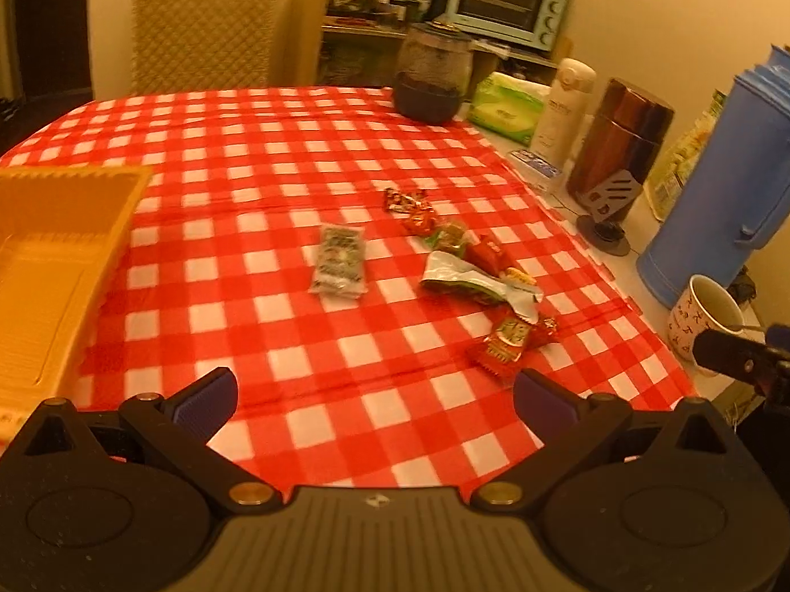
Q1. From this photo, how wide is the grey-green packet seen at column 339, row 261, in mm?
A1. Approximately 42 mm.

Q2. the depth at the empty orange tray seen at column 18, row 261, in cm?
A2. 31 cm or so.

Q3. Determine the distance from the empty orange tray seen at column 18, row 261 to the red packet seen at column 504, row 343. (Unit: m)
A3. Roughly 0.46 m.

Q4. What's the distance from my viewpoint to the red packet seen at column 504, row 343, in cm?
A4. Depth: 32 cm.

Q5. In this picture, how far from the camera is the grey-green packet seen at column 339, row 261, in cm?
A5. Looks like 37 cm.

